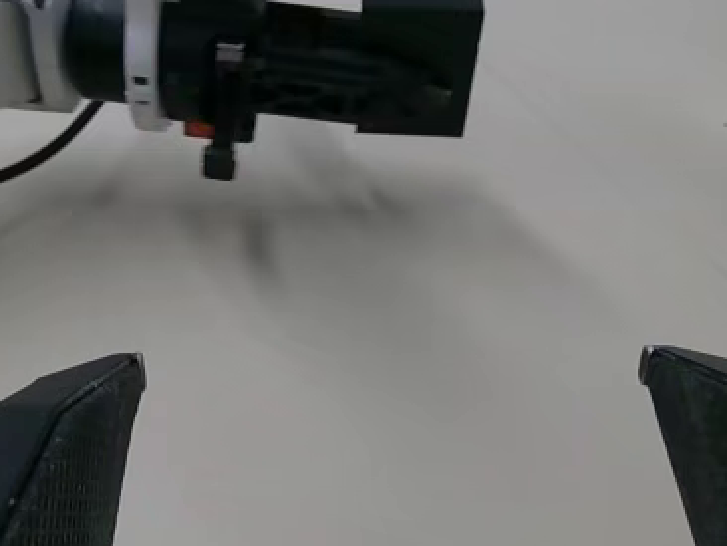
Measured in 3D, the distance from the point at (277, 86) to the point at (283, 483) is 14 centimeters.
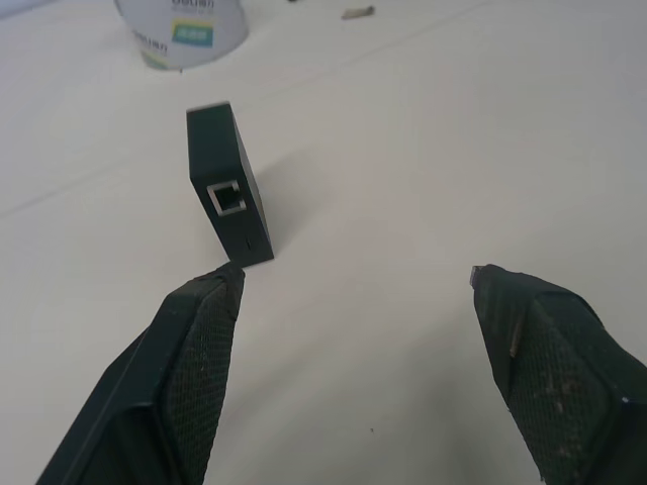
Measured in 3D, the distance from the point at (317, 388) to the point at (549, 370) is 7 centimeters.
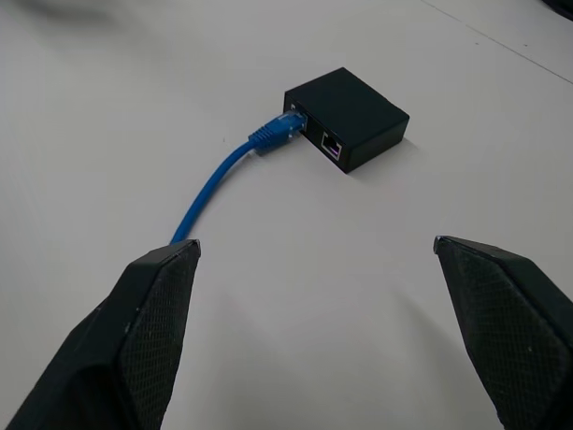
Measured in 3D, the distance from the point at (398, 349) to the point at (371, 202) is 8 centimeters.
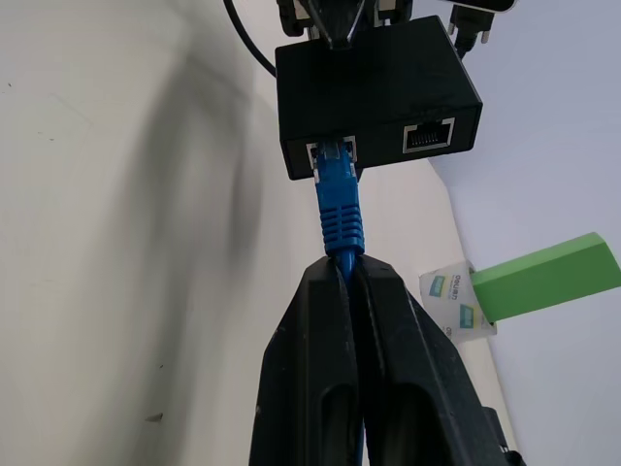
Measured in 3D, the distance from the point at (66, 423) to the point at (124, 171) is 10 centimeters.
